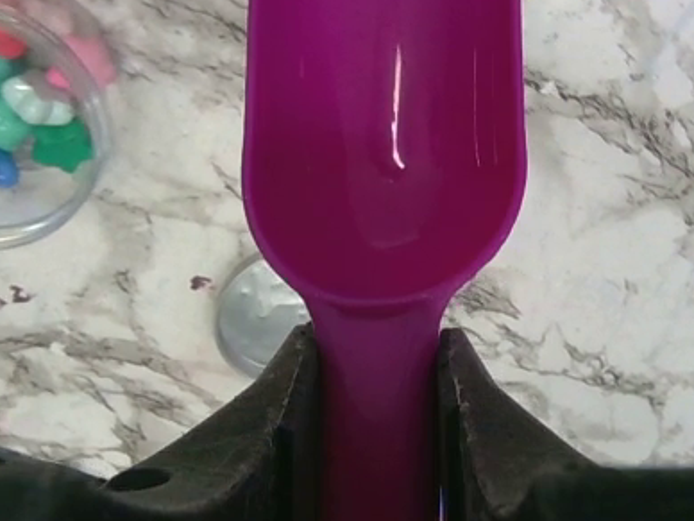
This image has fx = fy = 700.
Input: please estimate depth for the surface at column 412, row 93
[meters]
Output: 0.158 m
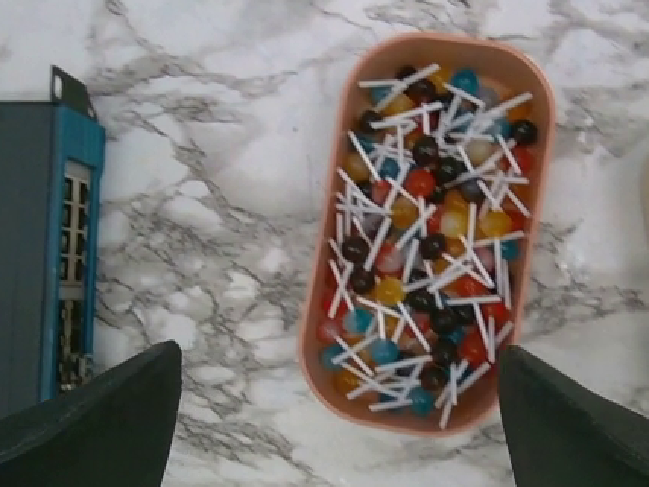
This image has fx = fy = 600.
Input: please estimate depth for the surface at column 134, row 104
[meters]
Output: 0.357 m
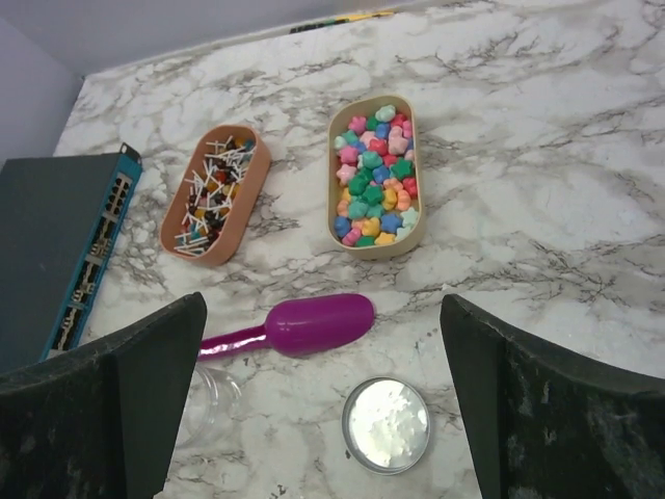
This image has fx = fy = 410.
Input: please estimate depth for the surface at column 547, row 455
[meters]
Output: 0.074 m
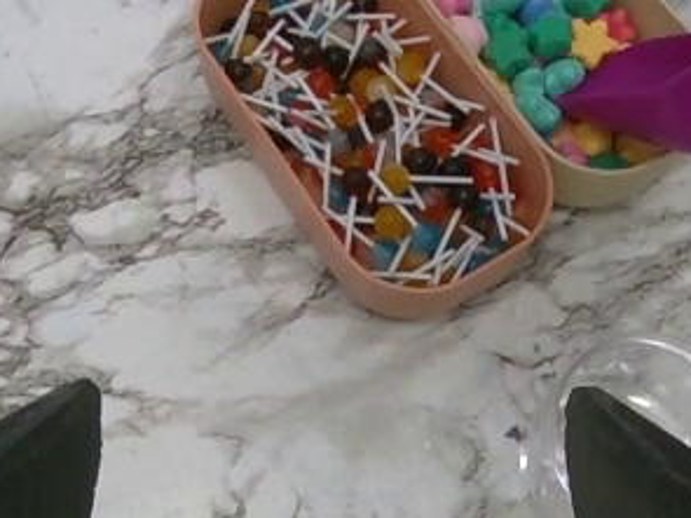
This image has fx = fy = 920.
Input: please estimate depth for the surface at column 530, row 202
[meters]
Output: 0.412 m
